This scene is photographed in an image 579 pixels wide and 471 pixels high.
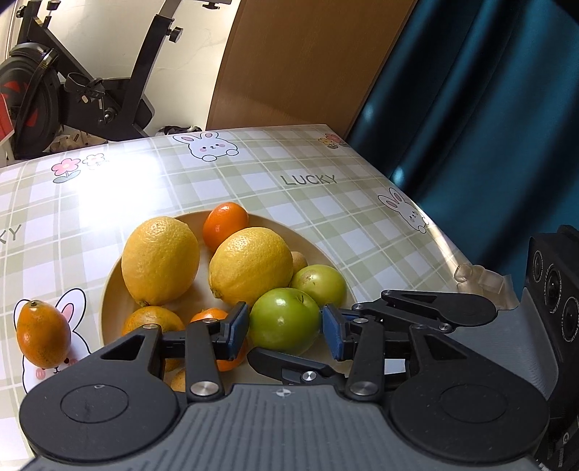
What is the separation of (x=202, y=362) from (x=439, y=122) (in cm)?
54.8

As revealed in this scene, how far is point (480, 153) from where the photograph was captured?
0.352m

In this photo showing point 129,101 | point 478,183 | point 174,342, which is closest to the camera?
point 174,342

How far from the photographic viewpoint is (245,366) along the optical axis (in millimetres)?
176

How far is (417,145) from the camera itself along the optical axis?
47.5 cm

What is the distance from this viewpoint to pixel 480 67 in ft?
1.031

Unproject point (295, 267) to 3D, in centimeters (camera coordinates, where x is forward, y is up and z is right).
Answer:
(21.2, -1.7, 0.9)

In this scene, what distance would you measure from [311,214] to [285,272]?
5.48 inches

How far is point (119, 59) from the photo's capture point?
2.547ft

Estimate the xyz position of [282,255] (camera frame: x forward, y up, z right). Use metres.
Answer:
(0.188, -0.008, -0.001)

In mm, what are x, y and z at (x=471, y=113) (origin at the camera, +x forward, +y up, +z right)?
(366, 243, 346)

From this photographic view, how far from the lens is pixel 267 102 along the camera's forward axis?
1.662ft

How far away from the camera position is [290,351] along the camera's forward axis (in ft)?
0.471

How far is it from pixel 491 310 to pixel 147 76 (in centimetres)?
96.3

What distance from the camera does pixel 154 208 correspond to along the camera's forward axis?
246 mm

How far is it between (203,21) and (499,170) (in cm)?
105.9

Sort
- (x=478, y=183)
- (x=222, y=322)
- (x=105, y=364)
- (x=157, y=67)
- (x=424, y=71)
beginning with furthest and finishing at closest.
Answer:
(x=157, y=67)
(x=424, y=71)
(x=478, y=183)
(x=222, y=322)
(x=105, y=364)

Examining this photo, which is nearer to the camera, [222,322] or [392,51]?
[222,322]

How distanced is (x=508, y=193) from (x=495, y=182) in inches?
1.18

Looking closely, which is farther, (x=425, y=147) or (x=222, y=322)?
(x=425, y=147)

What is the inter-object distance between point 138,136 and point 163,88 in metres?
0.285

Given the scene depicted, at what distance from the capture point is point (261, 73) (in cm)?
45.5

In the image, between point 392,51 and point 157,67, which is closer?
point 392,51
